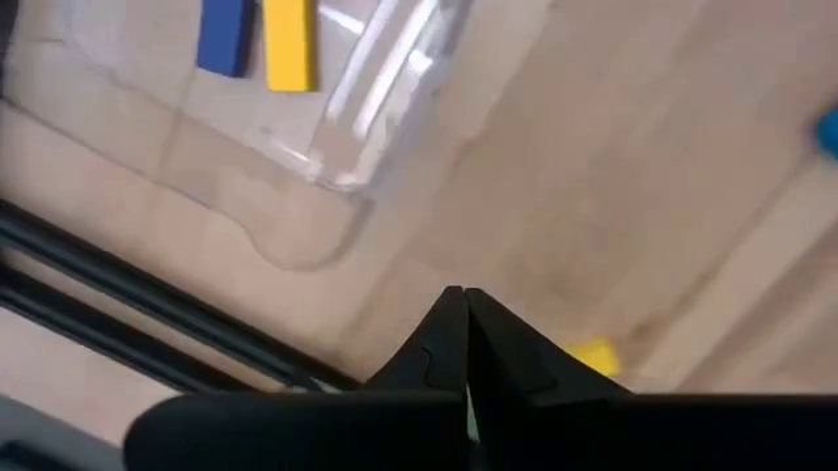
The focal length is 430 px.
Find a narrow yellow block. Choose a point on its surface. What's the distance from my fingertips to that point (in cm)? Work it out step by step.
Where the fingertips would meet: at (461, 313), depth ≈ 11.0 cm
Narrow yellow block: at (290, 52), depth ≈ 25.4 cm
Forward = object depth - fingertip depth = 25.4 - 11.0 = 14.4 cm
Right of the fingertips ≈ -9.0 cm
Down from the fingertips ≈ -13.1 cm
Distance = √(forward² + right² + down²) = √(14.4² + (-9.0)² + (-13.1)²) = 21.4 cm
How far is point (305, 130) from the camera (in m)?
0.284
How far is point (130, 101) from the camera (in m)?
0.286
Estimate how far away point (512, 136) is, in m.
0.276
